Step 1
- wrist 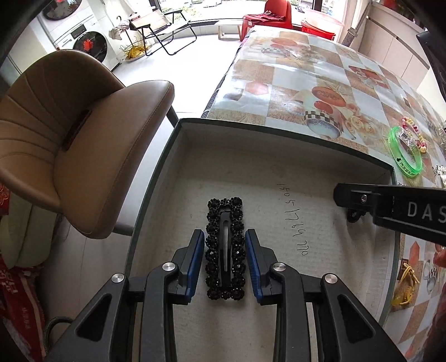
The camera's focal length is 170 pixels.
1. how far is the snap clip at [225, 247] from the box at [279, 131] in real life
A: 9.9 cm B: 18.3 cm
A
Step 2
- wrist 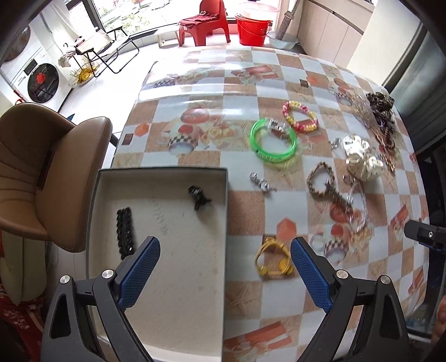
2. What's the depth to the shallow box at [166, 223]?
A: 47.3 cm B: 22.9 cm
B
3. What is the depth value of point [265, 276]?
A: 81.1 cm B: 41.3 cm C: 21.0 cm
C
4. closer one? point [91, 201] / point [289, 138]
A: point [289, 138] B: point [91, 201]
B
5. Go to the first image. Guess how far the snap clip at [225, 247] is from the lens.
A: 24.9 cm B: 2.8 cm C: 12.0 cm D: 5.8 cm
C
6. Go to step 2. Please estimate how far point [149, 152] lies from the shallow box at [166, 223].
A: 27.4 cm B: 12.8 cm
B
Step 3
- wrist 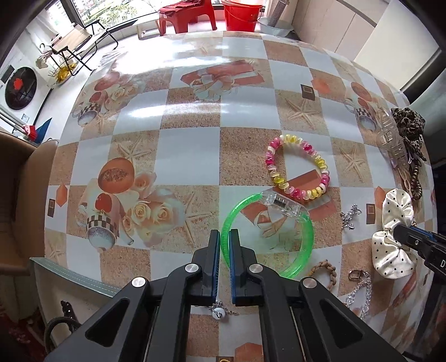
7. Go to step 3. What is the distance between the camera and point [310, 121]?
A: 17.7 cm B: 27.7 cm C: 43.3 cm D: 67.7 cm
A
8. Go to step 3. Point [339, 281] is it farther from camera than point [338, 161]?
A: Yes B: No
B
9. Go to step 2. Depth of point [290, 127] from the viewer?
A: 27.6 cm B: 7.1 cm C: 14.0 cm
A
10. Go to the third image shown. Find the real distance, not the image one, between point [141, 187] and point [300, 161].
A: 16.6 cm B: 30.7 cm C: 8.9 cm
A
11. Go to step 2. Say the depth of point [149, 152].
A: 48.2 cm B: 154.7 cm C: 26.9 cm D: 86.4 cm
C
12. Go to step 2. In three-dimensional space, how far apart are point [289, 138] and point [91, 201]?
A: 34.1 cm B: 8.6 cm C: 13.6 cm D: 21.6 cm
A
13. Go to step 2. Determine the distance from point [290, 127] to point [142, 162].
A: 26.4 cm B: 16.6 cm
A
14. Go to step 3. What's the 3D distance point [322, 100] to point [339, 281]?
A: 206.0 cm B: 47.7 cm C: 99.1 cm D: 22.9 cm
D
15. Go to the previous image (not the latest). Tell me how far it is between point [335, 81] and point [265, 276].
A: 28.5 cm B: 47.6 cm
B
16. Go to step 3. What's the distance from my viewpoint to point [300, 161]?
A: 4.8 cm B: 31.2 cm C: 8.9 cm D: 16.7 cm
D
